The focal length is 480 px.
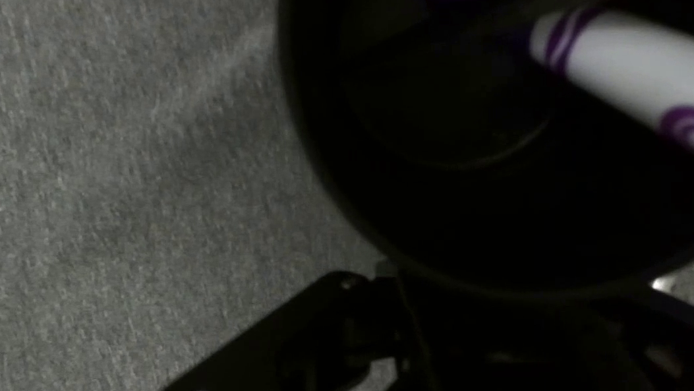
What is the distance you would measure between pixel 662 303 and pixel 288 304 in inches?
3.44

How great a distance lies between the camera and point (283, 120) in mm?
179

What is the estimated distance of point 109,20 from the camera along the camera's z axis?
0.17 metres

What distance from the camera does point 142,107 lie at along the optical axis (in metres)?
0.18

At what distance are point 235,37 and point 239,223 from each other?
6.9 cm

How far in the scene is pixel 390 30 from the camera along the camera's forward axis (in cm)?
16.1

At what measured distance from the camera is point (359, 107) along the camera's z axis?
0.17 meters

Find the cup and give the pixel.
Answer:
[504, 223]

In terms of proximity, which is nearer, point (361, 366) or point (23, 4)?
point (361, 366)

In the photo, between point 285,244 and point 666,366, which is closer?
point 666,366

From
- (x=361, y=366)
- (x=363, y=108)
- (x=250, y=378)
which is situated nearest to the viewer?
(x=250, y=378)

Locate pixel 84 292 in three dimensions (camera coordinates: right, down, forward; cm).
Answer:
(-10.6, 3.9, 19.9)

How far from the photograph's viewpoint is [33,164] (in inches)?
7.29

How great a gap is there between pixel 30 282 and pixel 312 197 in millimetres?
119

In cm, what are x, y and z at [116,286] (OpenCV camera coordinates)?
(-9.3, 3.7, 19.9)

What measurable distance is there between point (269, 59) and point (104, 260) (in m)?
0.10

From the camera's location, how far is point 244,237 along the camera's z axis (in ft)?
0.63

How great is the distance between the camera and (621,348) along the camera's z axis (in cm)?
9.0
